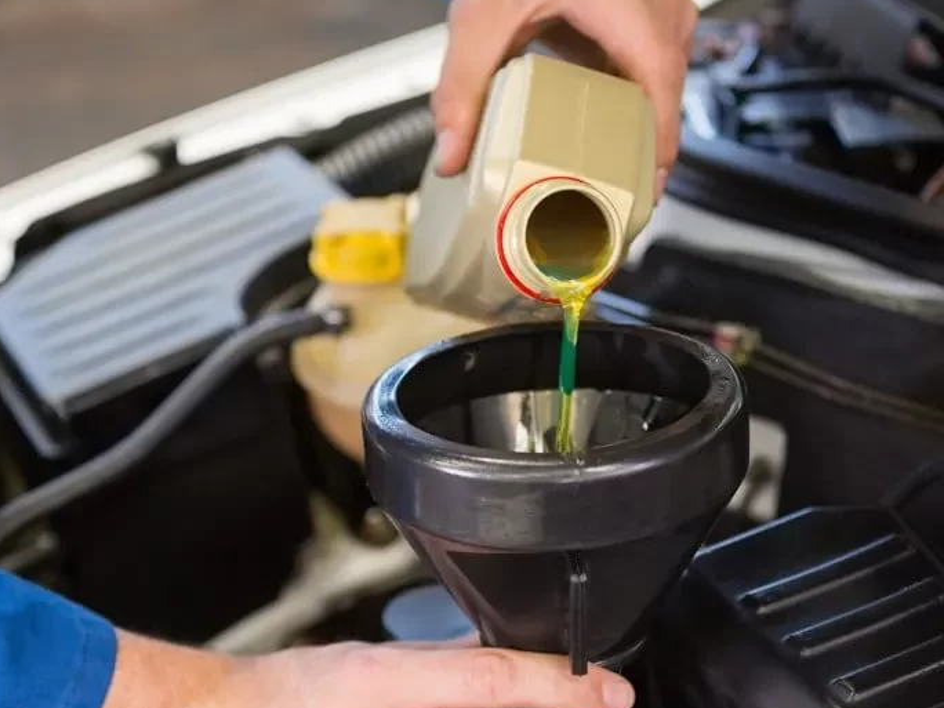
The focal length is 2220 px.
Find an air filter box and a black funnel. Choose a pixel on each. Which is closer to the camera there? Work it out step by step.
Air filter box: at (130, 360), depth ≈ 115.6 cm
Black funnel: at (554, 504), depth ≈ 77.1 cm
Compare the depths: 77.1 < 115.6
Closer to the camera: black funnel
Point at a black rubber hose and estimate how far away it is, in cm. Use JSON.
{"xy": [152, 427], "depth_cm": 110.6}
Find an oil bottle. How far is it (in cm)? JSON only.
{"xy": [538, 202], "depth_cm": 90.1}
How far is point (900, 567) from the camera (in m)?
0.915
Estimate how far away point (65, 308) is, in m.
1.207
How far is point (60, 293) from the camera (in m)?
1.221
